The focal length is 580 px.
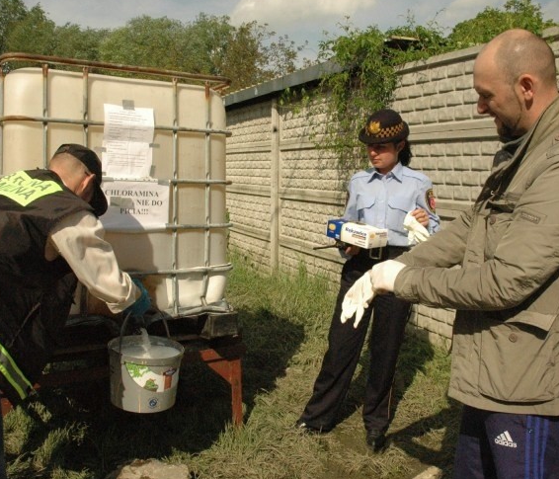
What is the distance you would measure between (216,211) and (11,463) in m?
1.78

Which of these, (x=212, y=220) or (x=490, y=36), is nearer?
(x=212, y=220)

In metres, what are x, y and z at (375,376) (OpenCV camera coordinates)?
(0.58, 0.83, 3.53)

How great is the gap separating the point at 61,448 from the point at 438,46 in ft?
14.2

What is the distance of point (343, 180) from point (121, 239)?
3.64 m

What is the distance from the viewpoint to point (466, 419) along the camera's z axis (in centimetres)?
214

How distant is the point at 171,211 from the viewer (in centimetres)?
311

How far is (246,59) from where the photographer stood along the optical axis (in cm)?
1810

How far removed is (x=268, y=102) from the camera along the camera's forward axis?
8.11 meters

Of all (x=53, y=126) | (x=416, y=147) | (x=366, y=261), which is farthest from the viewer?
(x=416, y=147)

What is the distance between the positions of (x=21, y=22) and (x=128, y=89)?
35.8 metres

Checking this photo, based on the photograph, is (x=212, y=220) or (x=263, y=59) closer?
(x=212, y=220)

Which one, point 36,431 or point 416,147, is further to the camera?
point 416,147

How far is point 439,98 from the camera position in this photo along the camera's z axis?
490 cm

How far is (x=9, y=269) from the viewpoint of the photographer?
2.06 m

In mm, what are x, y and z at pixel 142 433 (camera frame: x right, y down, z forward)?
(-834, 1180, 3541)

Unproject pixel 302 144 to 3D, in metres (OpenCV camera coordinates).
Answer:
(0.28, -1.15, 7.07)

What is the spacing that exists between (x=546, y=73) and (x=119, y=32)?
39.4 metres

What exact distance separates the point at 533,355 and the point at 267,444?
2.08 meters

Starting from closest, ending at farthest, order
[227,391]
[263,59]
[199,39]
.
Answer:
[227,391]
[263,59]
[199,39]

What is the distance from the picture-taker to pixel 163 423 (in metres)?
3.72

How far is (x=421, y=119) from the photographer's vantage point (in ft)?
16.8

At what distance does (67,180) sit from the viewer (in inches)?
95.0
